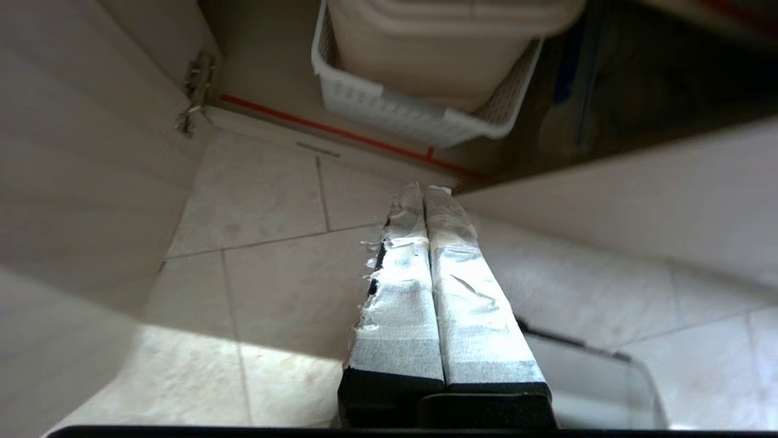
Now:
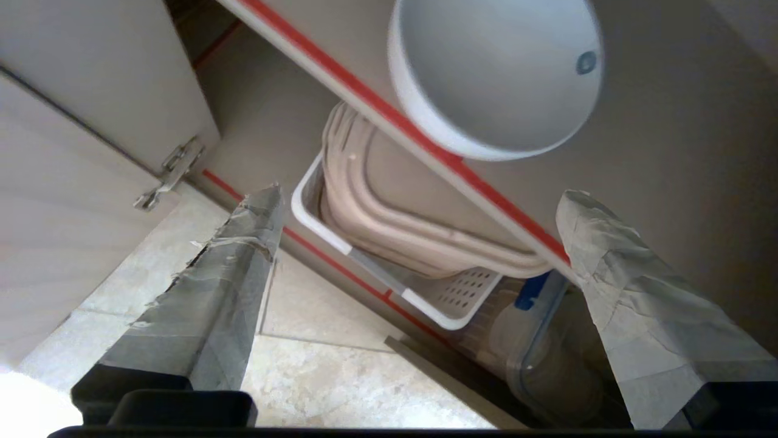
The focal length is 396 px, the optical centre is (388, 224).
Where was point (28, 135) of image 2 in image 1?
[69, 18]
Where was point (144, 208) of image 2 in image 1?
[185, 133]
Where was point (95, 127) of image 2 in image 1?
[117, 20]
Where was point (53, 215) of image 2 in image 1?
[117, 128]
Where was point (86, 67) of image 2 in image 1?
out of view
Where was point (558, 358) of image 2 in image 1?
[611, 129]
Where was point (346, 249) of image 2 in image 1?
[377, 91]
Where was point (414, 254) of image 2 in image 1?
[443, 73]
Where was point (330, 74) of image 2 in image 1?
out of view
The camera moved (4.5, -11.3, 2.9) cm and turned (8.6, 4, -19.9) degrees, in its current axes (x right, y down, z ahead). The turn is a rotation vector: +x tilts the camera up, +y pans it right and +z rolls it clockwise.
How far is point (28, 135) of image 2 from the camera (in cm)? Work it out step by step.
Same point in image 1: (69, 18)
Lens distortion: small
Without the rotation = (69, 18) rotated by (-8.6, -4, 19.9) degrees = (129, -16)
Disparity in y = -16 - 135 = -151 px
Pixels from centre = -16 - 224 = -240 px
Depth = (focal length · move down - pixels from centre · move ahead) / disparity = (396 · (-11.3) - (-240) · 2.9) / (-151) = (-4474.8 - (-696)) / (-151) = -3778.8 / (-151) = 25.0 cm
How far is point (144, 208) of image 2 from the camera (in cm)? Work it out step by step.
Same point in image 1: (185, 133)
Lens distortion: small
Without the rotation = (185, 133) rotated by (-8.6, -4, 19.9) degrees = (191, 123)
Disparity in y = 123 - 208 = -85 px
Pixels from centre = 123 - 224 = -101 px
Depth = (focal length · move down - pixels from centre · move ahead) / disparity = (396 · (-11.3) - (-101) · 2.9) / (-85) = (-4474.8 - (-292.9)) / (-85) = -4181.9 / (-85) = 49.2 cm
